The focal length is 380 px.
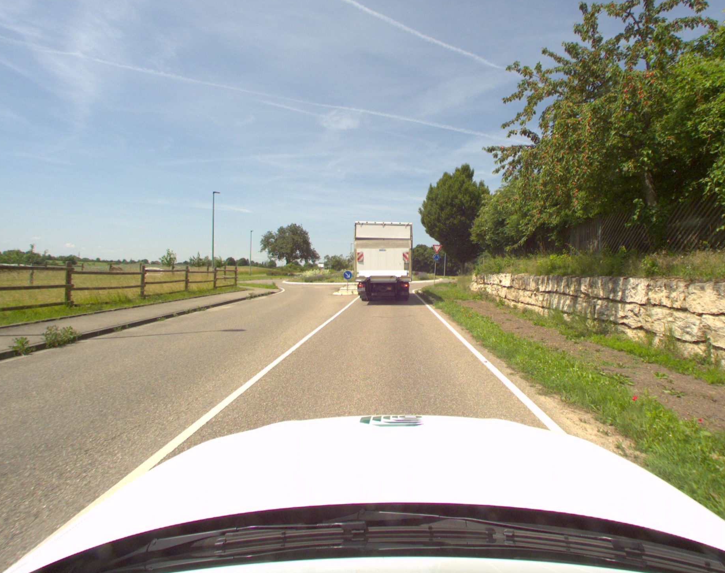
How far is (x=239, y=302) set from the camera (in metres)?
18.9

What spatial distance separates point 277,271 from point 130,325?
64225 millimetres

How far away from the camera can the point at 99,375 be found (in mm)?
5673

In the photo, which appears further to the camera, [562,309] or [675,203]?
[562,309]

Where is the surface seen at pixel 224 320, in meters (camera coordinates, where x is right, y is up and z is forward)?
(-4.08, -1.00, 11.73)

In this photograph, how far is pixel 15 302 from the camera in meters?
10.4

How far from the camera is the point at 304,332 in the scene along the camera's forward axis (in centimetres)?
943

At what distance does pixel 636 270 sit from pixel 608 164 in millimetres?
2393

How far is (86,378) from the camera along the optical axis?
5558 mm

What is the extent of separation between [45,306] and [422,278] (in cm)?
3899

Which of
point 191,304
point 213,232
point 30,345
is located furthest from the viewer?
point 213,232

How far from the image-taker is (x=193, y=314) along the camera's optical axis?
1364 centimetres

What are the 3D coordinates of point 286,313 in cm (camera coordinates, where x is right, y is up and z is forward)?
(-268, -92, 1381)

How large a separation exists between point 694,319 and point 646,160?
349 cm

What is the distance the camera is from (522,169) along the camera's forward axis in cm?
760

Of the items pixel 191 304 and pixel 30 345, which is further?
pixel 191 304

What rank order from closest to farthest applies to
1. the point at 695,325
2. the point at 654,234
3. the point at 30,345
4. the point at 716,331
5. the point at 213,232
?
the point at 716,331, the point at 695,325, the point at 30,345, the point at 654,234, the point at 213,232

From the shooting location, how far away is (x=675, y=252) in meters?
8.20

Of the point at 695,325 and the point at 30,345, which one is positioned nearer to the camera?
the point at 695,325

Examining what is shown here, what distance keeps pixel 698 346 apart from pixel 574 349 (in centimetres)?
202

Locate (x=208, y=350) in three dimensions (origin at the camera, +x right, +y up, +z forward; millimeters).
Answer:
(-2913, -1180, 7506)

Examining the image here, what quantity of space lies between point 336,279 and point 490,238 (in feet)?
84.3

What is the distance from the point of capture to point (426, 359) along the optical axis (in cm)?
647
